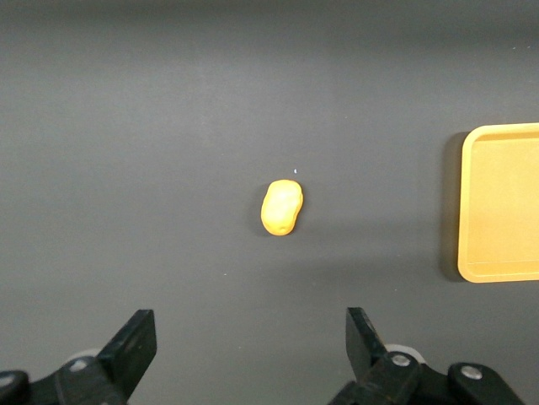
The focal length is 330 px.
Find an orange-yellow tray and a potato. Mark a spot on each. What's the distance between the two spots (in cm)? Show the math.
Orange-yellow tray: at (498, 234), depth ≈ 56.4 cm
Potato: at (283, 200), depth ≈ 51.0 cm
Offset across the image ≈ 38.2 cm
Depth offset = 56.4 − 51.0 = 5.4 cm
Straight-line distance = √(offset across the image² + depth offset²) = √(38.2² + 5.4²) = 38.6 cm
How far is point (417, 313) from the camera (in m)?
0.590
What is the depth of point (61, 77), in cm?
52.3
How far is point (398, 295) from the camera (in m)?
0.585
